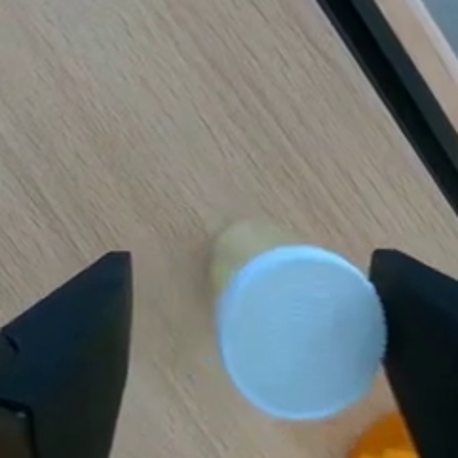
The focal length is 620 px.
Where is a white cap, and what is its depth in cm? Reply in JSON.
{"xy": [301, 314], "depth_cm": 9.6}
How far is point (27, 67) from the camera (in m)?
0.147
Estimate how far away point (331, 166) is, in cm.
15.7
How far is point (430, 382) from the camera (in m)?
0.085
